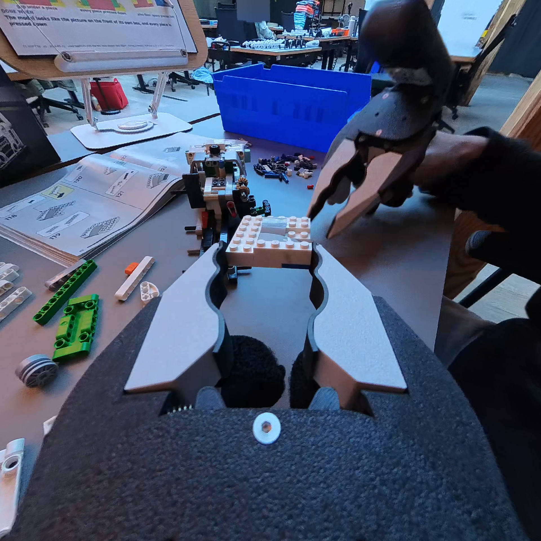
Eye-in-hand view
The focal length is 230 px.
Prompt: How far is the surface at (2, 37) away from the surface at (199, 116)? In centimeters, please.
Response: 35.7 cm

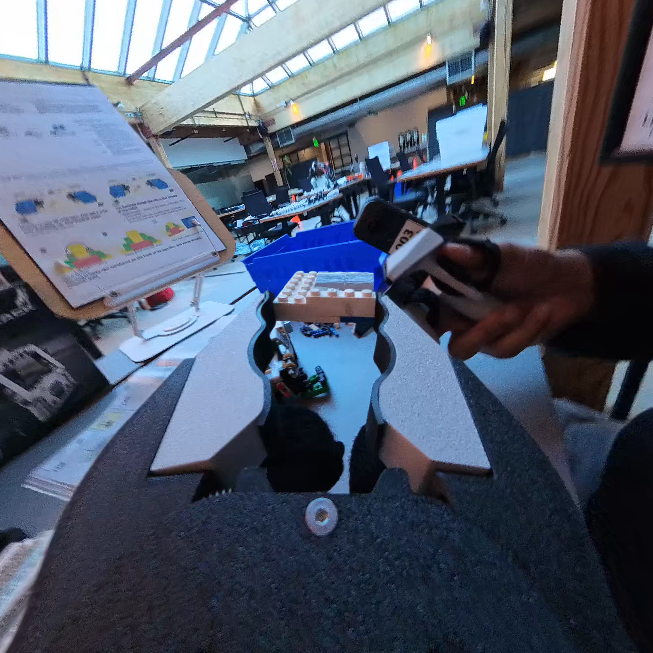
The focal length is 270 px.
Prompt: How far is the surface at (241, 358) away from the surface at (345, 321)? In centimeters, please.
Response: 5.4 cm

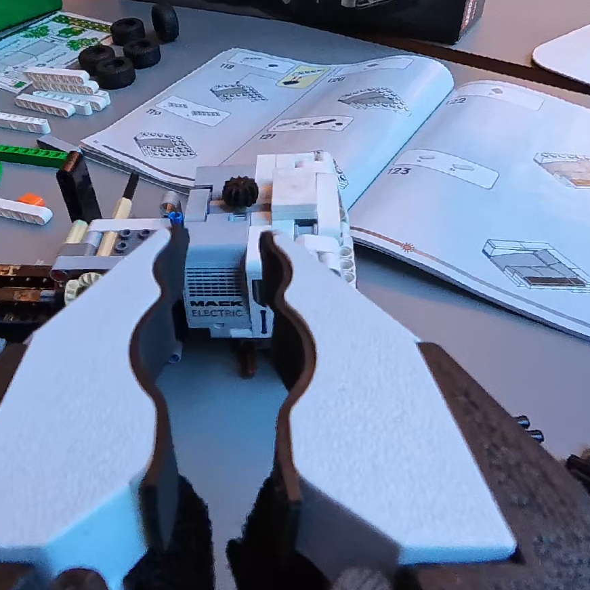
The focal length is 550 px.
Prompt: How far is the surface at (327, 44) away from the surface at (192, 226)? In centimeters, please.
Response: 32.5 cm

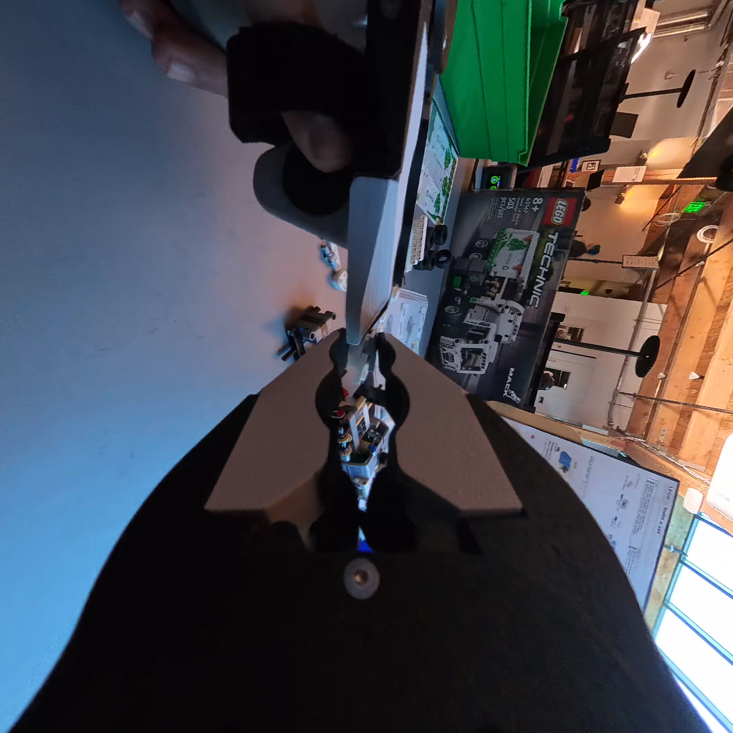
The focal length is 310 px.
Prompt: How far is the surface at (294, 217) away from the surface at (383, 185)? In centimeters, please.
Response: 4.0 cm

